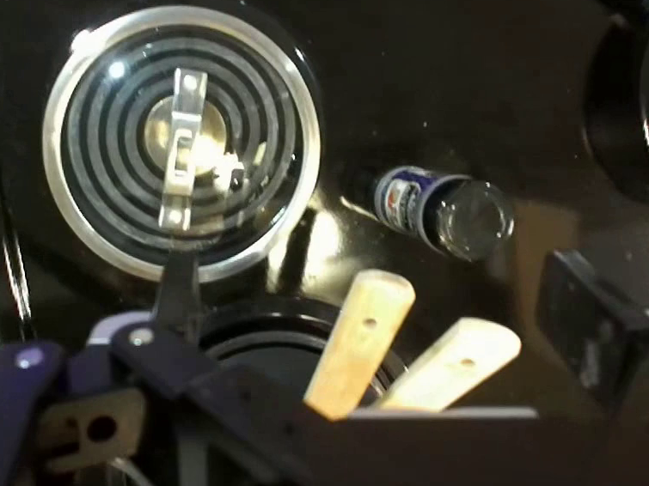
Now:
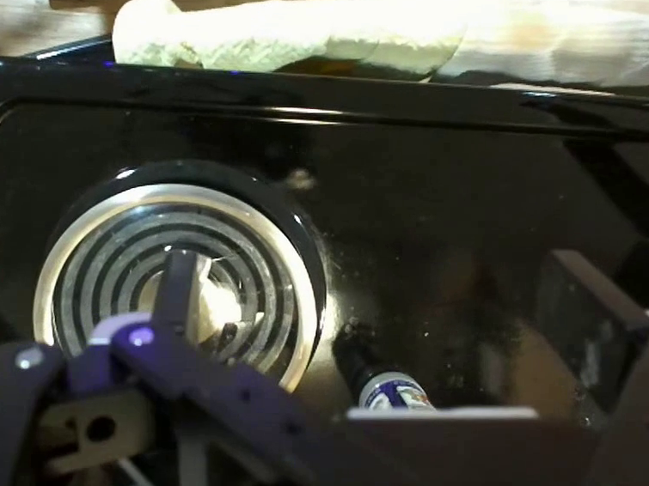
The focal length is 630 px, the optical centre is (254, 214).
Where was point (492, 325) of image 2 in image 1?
[486, 104]
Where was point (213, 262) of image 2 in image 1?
[208, 79]
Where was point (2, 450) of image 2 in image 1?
on the gripper
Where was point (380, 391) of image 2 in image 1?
[393, 179]
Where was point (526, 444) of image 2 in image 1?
on the gripper
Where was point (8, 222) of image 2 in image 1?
[0, 84]
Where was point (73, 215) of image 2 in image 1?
[62, 63]
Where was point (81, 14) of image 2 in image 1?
out of view
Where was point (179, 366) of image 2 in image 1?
on the gripper
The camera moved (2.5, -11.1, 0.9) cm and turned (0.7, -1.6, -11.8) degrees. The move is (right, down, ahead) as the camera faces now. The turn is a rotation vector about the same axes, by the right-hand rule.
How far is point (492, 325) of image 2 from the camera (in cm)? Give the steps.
Same point in image 1: (486, 104)
Lens distortion: small
With the camera's turn undone = (486, 104) rotated by (-0.7, 1.6, 11.8) degrees = (523, 163)
Parallax in y = 163 - 325 = -162 px
Pixels from centre = 163 - 214 = -51 px
Depth = (focal length * move down - pixels from centre * move ahead) / parallax = (630 * (-11.1) - (-51) * 0.9) / (-162) = (-6993 - (-45.9)) / (-162) = -6947.1 / (-162) = 42.9 cm
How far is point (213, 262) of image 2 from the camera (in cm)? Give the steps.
Same point in image 1: (208, 79)
Lens distortion: small
With the camera's turn undone = (208, 79) rotated by (-0.7, 1.6, 11.8) degrees = (253, 82)
Parallax in y = 82 - 262 = -180 px
Pixels from centre = 82 - 214 = -132 px
Depth = (focal length * move down - pixels from centre * move ahead) / parallax = (630 * (-11.1) - (-132) * 0.9) / (-180) = (-6993 - (-118.8)) / (-180) = -6874.2 / (-180) = 38.2 cm
